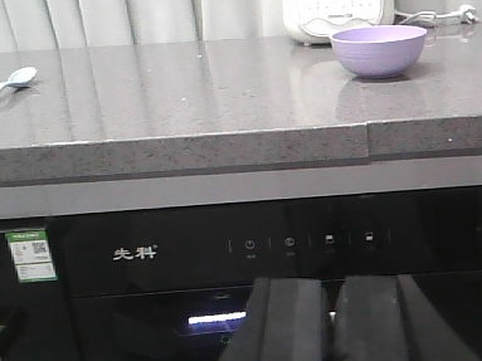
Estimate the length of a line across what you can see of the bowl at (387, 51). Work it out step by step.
True span ≈ 11.7 cm
Edge pixels: (334, 51), (420, 51)
Span in pixels = 420 − 334 = 86 px
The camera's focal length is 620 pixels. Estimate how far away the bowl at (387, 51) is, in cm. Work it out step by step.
Distance from the camera = focal length × true span ÷ span in pixels = 620 × 11.7 ÷ 86 = 84.3 cm
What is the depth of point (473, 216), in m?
0.734
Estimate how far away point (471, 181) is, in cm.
71.7
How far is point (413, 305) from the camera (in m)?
0.105
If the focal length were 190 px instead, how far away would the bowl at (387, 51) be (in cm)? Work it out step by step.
Distance from the camera = focal length × true span ÷ span in pixels = 190 × 11.7 ÷ 86 = 25.8 cm
